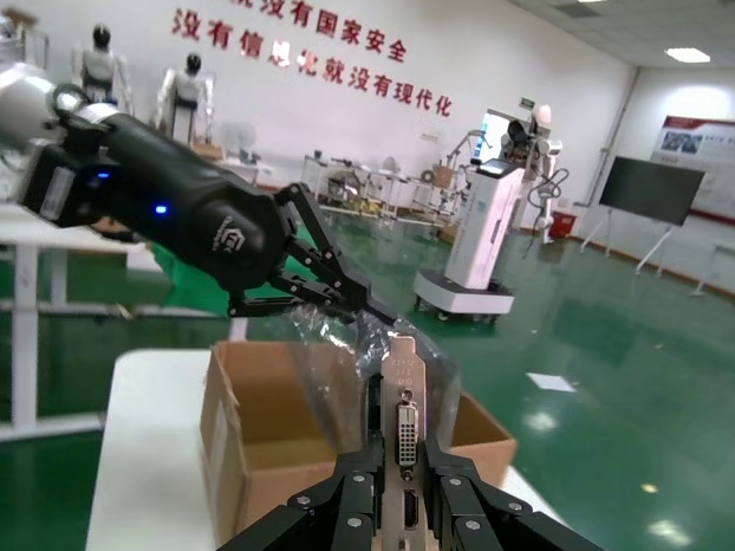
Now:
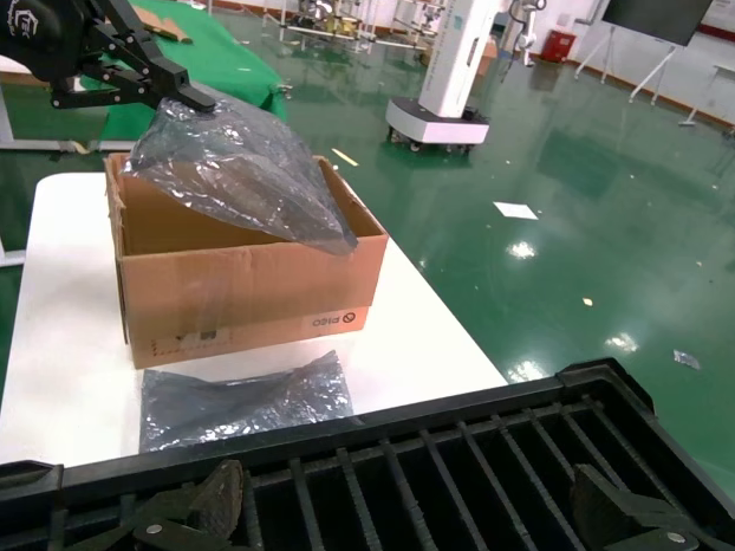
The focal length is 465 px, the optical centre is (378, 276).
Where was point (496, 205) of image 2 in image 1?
[531, 376]
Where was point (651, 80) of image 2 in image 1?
[654, 256]
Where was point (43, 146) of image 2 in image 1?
[91, 310]
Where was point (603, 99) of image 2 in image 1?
[609, 271]
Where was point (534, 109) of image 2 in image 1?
[545, 279]
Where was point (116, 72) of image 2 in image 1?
[303, 284]
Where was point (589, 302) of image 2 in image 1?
[649, 488]
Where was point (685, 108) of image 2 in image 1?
[691, 280]
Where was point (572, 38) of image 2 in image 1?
[573, 218]
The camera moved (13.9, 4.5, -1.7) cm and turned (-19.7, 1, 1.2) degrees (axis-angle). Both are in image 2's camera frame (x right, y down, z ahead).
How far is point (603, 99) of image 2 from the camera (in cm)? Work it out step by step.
Match in image 1: (609, 271)
Lens distortion: small
Corrected for the turn = (609, 271) rotated by (19.7, -1, -1.2) degrees = (612, 99)
Shift in x = 612 - 603 = 9 px, too small to triangulate
Depth by eye ≈ 683.6 cm
